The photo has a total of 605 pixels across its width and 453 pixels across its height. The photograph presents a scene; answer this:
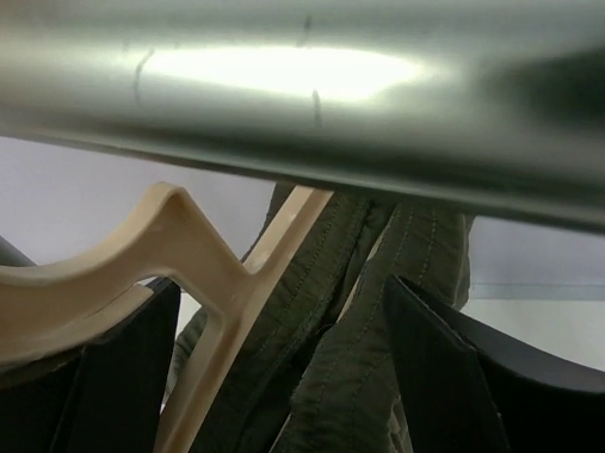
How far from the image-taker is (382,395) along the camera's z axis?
175 millimetres

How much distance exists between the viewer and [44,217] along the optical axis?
0.587m

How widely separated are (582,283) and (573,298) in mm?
23

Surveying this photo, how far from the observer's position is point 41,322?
80 millimetres

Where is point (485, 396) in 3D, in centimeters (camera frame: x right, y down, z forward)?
(2.8, 2.6, 7.2)

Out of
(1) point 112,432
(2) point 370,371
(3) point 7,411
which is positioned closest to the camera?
(3) point 7,411

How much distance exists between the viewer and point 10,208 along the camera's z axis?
1.896 ft

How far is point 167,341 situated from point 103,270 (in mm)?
43

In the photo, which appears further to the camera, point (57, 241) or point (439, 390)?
point (57, 241)

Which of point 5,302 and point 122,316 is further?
point 122,316

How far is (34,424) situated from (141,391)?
45 millimetres

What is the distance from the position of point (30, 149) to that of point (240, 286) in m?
0.439

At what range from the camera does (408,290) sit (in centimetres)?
12.8

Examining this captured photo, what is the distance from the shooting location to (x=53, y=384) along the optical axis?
0.068 m

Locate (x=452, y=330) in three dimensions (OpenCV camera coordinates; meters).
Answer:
(0.031, 0.022, 0.098)

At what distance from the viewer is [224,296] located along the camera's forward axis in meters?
0.129

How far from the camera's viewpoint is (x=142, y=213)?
96mm
